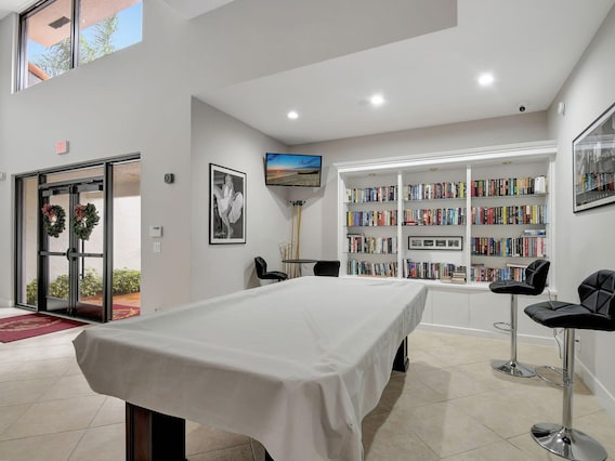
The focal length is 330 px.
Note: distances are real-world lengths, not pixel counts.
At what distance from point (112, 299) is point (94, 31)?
3.93 m

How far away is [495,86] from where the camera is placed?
3.34 m

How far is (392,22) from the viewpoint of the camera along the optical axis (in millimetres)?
2694

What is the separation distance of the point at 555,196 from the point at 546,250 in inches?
25.6

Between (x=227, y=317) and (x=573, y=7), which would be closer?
(x=227, y=317)

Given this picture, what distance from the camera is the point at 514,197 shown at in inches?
161

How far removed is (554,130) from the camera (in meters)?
3.59

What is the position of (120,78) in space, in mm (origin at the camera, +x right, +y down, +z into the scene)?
(-2470, -2020, 4458)

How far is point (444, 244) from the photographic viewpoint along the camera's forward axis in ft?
14.6

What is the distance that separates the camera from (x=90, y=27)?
5061mm

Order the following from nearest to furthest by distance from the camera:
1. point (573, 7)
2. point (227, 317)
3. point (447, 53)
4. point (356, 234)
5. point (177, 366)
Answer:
1. point (177, 366)
2. point (227, 317)
3. point (573, 7)
4. point (447, 53)
5. point (356, 234)

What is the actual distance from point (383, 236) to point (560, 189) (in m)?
2.25

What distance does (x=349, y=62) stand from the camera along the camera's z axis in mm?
3014

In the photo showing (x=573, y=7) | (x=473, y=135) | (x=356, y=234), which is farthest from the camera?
(x=356, y=234)

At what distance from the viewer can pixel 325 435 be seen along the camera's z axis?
0.91m

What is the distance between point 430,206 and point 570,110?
190cm

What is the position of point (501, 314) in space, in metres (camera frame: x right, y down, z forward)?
(2.27, 0.98, 3.73)

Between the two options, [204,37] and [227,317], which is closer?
[227,317]

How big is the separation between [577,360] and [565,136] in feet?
7.08

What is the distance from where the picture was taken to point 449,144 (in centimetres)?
442

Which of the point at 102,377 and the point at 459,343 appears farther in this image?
the point at 459,343

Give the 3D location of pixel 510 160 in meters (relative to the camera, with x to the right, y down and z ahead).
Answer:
(2.53, -0.87, 3.97)

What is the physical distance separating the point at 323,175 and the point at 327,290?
10.1ft
